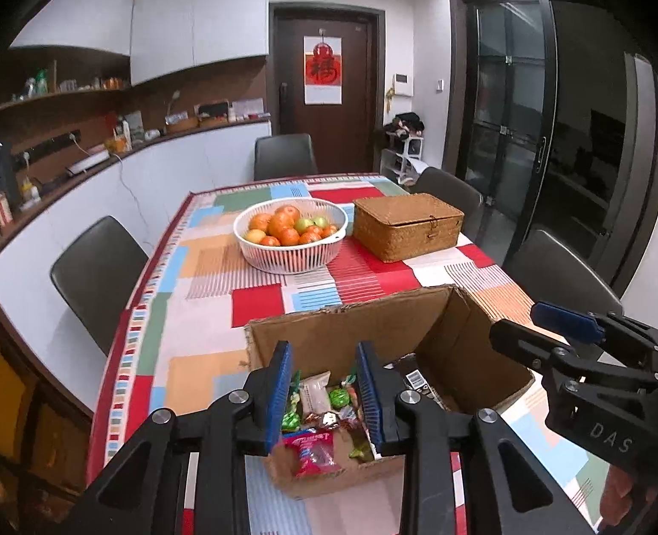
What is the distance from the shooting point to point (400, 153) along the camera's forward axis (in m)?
2.01

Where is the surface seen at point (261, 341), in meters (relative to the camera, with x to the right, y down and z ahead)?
(-0.064, 0.070, 0.236)

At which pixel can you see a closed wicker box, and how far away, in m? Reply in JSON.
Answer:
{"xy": [408, 227], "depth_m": 0.533}

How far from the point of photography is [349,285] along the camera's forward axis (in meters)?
0.50

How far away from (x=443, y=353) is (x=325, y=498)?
0.765ft

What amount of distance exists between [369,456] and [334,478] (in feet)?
0.46

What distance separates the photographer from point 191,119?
1521 mm

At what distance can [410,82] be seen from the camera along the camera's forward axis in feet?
6.06

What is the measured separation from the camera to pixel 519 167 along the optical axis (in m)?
1.18

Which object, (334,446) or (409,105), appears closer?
(334,446)

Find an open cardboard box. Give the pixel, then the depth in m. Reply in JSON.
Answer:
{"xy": [370, 329], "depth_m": 0.269}

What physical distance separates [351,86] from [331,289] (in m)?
2.25

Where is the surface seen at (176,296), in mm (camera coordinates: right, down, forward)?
(-309, 55, 467)

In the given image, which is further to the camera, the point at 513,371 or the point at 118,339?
the point at 118,339

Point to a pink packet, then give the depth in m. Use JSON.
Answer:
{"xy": [312, 451], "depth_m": 0.236}

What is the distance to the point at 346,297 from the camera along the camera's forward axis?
477mm

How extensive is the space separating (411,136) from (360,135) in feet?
1.82

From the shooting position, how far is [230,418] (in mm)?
63

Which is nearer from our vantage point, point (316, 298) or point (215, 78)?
point (316, 298)

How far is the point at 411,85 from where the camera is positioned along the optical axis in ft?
6.10
